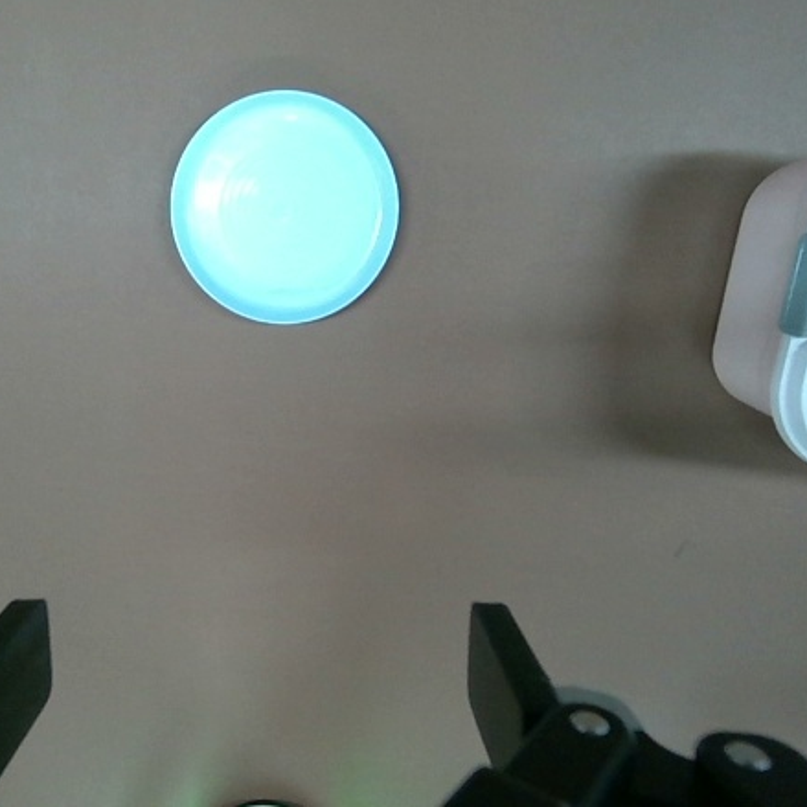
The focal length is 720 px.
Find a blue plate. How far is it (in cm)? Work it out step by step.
Position in the image: (284, 190)
Edges: (284, 90), (284, 322)
Apparent span = 322 - 90 = 232 px
Real span: about 18.5 cm
Distance = focal length * real span / apparent span = 720 * 18.5 / 232 = 57.4 cm
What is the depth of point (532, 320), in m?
0.603
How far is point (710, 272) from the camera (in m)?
0.588
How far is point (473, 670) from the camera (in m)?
0.149
